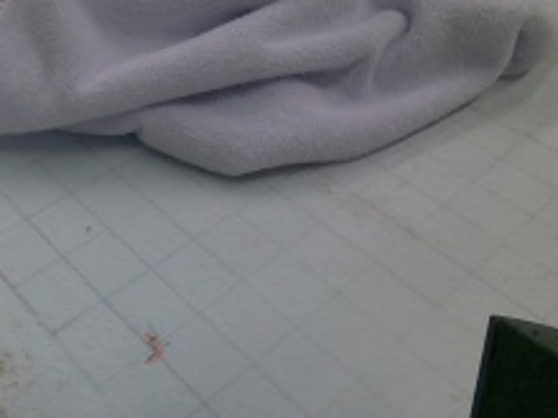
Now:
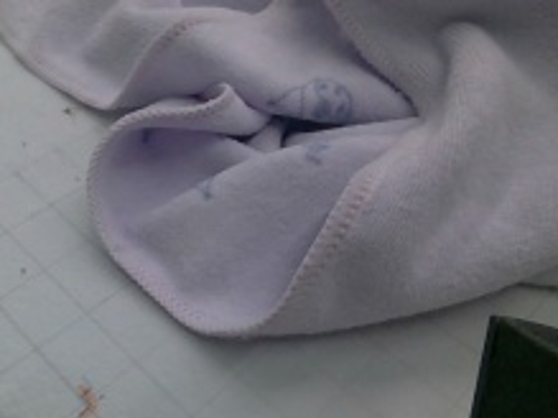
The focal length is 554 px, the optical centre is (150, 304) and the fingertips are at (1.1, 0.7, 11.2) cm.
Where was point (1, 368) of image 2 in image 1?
[71, 316]
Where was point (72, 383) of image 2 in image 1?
[139, 331]
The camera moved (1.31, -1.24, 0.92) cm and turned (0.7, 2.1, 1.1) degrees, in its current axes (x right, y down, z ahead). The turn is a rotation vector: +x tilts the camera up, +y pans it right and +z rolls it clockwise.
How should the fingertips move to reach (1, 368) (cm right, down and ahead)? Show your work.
Same point in image 1: (71, 316)
Lens distortion: small
Without the rotation = (71, 316) rotated by (-0.7, -2.1, -1.1) degrees = (50, 325)
Disparity in x = 50 − 1 = 49 px
Pixels from centre = 50 − 150 = -100 px
Depth = (focal length × move right − pixels from centre × move ahead) ÷ disparity = (554 × 1.31 − (-100) × 0.92) ÷ 49 = (725.74 − (-92)) ÷ 49 = 817.74 ÷ 49 = 16.7 cm
Right of the camera = (x − centre x) × depth ÷ focal length = (1 − 150) × 16.7 ÷ 554 = -4.5 cm
Down from the camera = (y − centre y) × depth ÷ focal length = (368 − 304) × 16.7 ÷ 554 = 1.9 cm
From the fingertips = (right, down, depth) − fingertips = (-4.5, 1.9, 16.7) − (1.1, 0.7, 11.2) = (-5.6, 1.2, 5.5) cm
Between the fingers? no
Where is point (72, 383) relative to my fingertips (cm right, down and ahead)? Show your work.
Same point in image 1: (139, 331)
Lens distortion: small
Without the rotation = (139, 331) rotated by (-0.7, -2.1, -1.1) degrees = (119, 338)
Disparity in x = 119 − 72 = 47 px
Pixels from centre = 119 − 150 = -31 px
Depth = (focal length × move right − pixels from centre × move ahead) ÷ disparity = (554 × 1.31 − (-31) × 0.92) ÷ 47 = (725.74 − (-28.52)) ÷ 47 = 754.26 ÷ 47 = 16.0 cm
Right of the camera = (x − centre x) × depth ÷ focal length = (72 − 150) × 16.0 ÷ 554 = -2.3 cm
Down from the camera = (y − centre y) × depth ÷ focal length = (383 − 304) × 16.0 ÷ 554 = 2.3 cm
From the fingertips = (right, down, depth) − fingertips = (-2.3, 2.3, 16.0) − (1.1, 0.7, 11.2) = (-3.4, 1.6, 4.8) cm
Between the fingers? no
